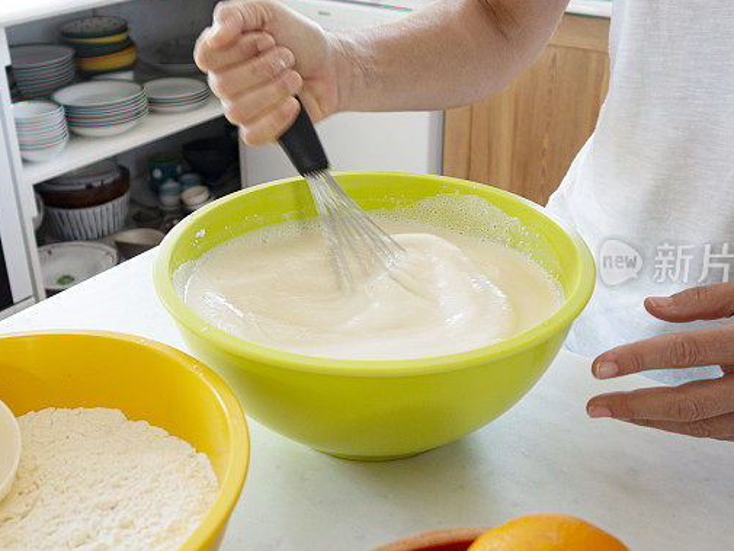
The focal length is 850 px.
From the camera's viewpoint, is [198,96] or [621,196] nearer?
[621,196]

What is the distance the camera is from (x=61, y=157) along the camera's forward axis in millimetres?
2024

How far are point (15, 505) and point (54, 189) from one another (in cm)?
193

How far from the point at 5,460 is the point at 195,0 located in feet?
7.76

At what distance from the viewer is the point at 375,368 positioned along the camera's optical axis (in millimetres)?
502

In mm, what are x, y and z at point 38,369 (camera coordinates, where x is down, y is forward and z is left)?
(67, 597, 232)

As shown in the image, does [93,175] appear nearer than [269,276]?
No

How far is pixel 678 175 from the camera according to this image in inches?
35.2

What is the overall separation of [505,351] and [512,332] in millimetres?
109

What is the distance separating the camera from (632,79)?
0.90m

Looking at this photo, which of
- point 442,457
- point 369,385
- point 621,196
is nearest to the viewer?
point 369,385

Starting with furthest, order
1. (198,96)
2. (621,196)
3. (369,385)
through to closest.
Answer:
(198,96) → (621,196) → (369,385)

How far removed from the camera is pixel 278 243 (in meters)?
0.77

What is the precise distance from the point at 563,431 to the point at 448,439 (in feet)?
0.37

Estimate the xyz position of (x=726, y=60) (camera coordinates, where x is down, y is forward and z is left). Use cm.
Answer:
(-21, 83, -34)

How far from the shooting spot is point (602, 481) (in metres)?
0.60

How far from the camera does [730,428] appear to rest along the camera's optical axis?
58cm

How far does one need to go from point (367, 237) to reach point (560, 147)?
1280 millimetres

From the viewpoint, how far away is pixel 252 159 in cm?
260

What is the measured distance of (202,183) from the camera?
2.72 m

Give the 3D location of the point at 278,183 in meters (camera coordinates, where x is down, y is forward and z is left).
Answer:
(-0.08, 0.76, 0.08)

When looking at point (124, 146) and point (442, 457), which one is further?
point (124, 146)

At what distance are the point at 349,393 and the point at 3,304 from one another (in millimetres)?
1646
